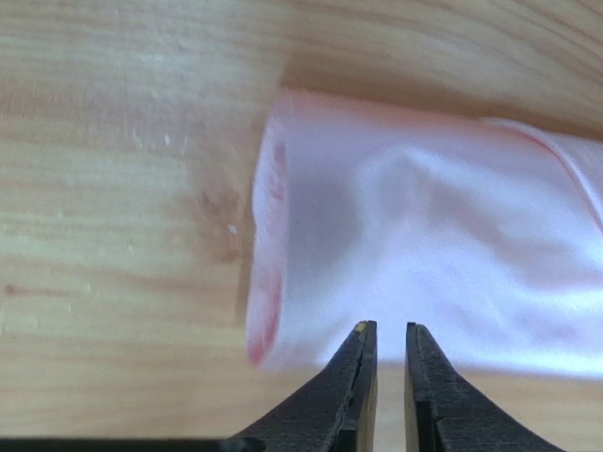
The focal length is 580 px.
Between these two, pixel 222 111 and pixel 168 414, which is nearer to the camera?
pixel 222 111

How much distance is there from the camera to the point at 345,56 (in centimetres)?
15.6

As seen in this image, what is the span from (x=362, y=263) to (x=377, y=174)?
28 millimetres

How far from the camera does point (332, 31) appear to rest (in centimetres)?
15.3

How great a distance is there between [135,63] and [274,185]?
46mm

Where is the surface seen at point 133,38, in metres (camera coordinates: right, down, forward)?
(-0.041, -0.047, 0.155)

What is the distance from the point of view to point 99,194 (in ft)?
0.574

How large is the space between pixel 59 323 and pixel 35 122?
0.067 m

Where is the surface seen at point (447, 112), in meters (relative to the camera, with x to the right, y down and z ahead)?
(0.042, -0.033, 0.163)

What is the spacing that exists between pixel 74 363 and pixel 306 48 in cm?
13.1

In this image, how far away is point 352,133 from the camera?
6.05 inches

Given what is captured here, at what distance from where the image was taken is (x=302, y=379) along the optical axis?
21.1 centimetres

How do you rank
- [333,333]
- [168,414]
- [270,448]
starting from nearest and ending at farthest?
[270,448]
[333,333]
[168,414]

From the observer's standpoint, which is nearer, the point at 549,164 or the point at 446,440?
the point at 446,440

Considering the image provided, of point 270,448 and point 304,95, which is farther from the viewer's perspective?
point 304,95

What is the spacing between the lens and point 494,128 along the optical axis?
15.9 centimetres

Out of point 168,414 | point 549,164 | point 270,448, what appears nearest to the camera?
point 270,448

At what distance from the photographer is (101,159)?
0.558 feet

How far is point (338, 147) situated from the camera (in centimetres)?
15.5

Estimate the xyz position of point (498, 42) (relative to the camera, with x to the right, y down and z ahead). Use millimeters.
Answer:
(54, -50, 154)

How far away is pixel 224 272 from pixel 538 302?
102mm

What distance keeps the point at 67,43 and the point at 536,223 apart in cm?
13.4

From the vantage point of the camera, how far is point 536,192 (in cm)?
15.9
